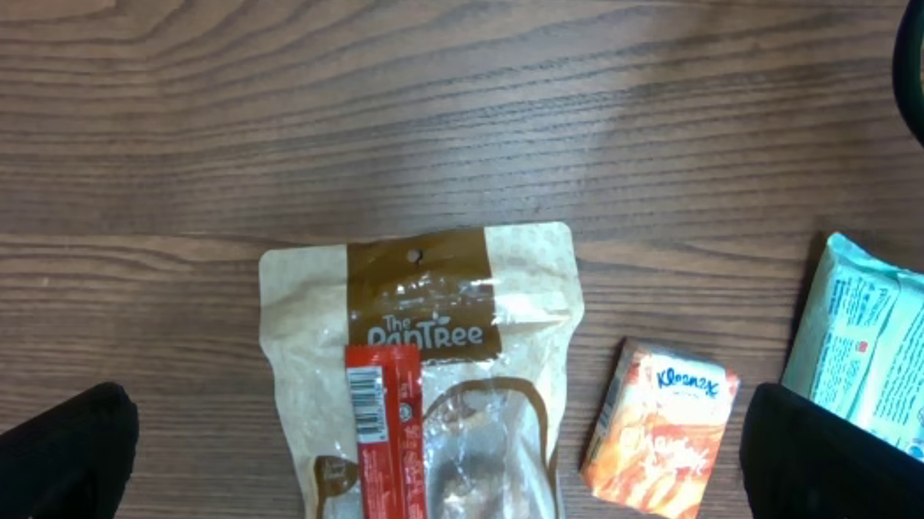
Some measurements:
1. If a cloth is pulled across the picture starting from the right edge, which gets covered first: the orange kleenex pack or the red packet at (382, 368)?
the orange kleenex pack
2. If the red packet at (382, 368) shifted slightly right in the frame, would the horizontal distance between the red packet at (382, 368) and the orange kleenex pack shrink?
yes
